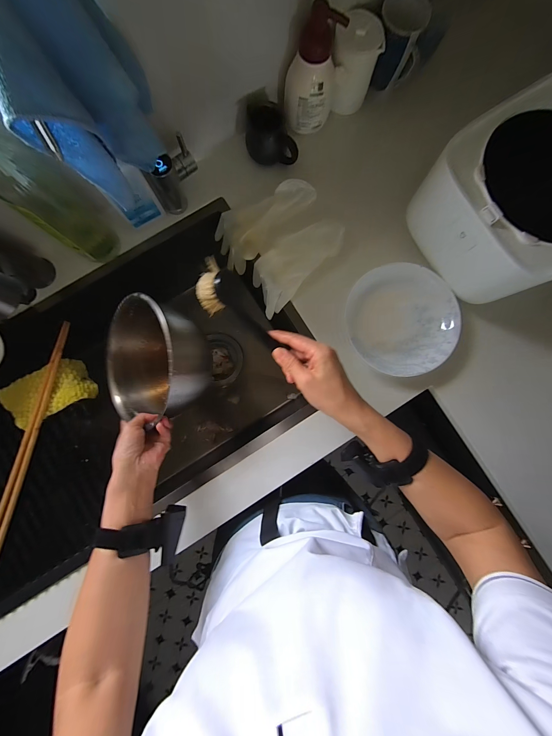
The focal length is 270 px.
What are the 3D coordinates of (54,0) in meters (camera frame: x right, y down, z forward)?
(-0.177, -0.293, 0.212)

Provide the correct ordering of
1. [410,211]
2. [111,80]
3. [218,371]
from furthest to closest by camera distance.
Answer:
[218,371] > [410,211] > [111,80]

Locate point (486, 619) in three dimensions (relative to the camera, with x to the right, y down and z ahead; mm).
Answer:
(167, 199, 210)

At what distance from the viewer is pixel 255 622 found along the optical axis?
0.810 ft

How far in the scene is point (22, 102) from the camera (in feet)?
0.67

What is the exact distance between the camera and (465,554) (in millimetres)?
292

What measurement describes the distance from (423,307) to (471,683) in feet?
1.55

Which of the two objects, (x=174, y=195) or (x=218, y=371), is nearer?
(x=174, y=195)

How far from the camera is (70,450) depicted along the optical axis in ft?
1.56

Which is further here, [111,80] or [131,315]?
[131,315]

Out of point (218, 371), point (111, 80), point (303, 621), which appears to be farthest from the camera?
point (218, 371)

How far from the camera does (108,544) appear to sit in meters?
0.33

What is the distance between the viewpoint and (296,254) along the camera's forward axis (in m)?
0.49

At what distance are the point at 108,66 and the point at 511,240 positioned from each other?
50.3cm

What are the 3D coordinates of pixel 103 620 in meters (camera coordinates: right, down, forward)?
(-0.199, 0.292, 0.306)

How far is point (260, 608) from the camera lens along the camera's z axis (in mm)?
259

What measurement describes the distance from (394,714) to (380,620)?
5.1 cm

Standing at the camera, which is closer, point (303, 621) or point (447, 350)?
point (303, 621)

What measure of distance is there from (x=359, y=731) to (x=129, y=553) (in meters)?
0.30

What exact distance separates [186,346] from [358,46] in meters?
0.57

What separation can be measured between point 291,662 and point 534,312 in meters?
0.89

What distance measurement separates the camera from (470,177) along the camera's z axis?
14.23 inches

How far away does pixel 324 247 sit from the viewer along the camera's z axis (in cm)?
48.9
